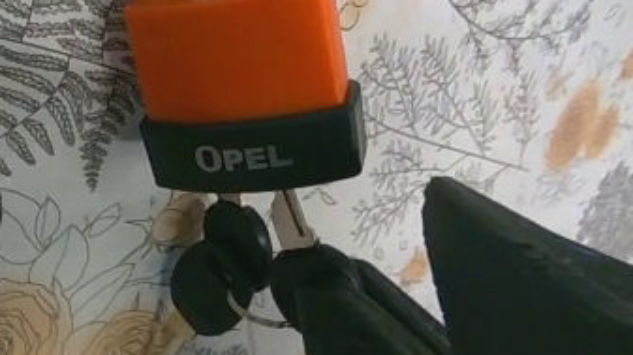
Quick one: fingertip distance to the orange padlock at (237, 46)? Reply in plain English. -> The orange padlock at (237, 46) lies roughly 3.1 cm from the fingertips.
